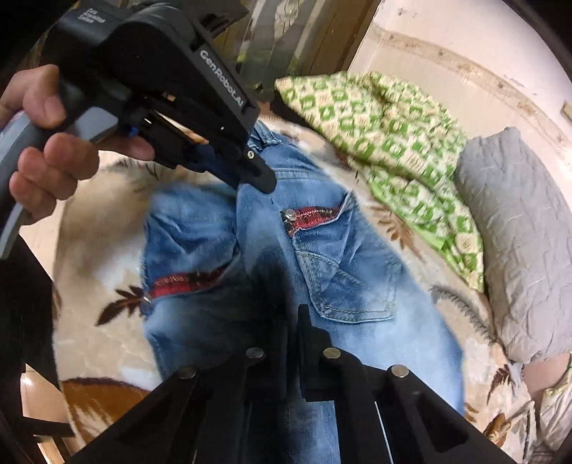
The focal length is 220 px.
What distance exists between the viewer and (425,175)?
350mm

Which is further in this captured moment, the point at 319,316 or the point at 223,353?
the point at 319,316

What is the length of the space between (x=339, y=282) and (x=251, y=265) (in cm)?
6.4

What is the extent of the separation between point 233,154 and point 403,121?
48.1 centimetres

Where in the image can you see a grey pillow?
(518, 232)

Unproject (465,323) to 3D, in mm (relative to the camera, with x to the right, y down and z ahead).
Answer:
(285, 118, 257)

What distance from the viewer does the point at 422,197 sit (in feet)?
1.179

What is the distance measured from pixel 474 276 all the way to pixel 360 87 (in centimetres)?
57.0

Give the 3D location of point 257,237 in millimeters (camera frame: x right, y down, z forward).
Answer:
(-21, -9, 144)

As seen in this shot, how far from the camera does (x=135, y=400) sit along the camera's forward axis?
9.4 cm

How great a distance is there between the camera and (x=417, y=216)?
36.3cm

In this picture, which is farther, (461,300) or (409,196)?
(409,196)

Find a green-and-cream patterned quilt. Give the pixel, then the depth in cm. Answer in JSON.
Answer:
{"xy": [393, 136], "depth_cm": 36.7}

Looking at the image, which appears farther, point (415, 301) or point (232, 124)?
point (415, 301)

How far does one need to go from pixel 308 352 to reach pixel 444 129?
0.609 m

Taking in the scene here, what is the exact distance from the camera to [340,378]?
0.205 ft

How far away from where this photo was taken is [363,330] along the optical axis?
0.140 metres

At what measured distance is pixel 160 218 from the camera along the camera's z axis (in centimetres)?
15.3

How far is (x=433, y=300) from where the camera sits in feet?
0.861
